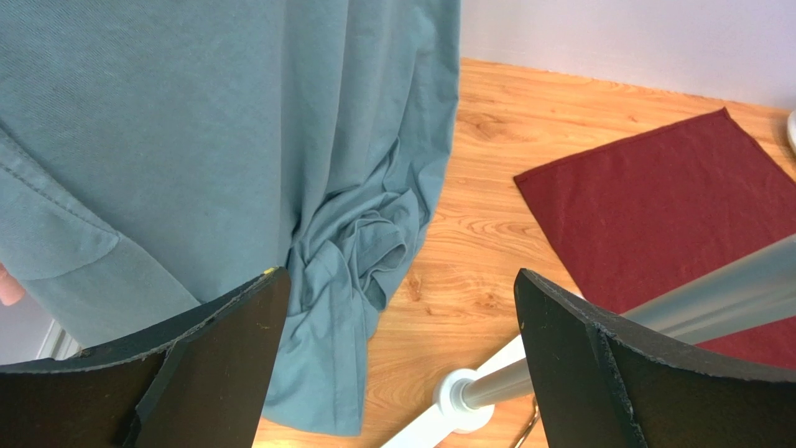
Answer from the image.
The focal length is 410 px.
**Question:** To get my fingers lined up with the teal fabric shirt at (227, 128), which way and how far do I move sideways, in cm? Just the number. Count right as positive.
**Answer:** -9.3

**Question:** Depth estimate for the teal fabric shirt at (227, 128), please. Measure in cm. Just the number.
**Answer:** 21.1

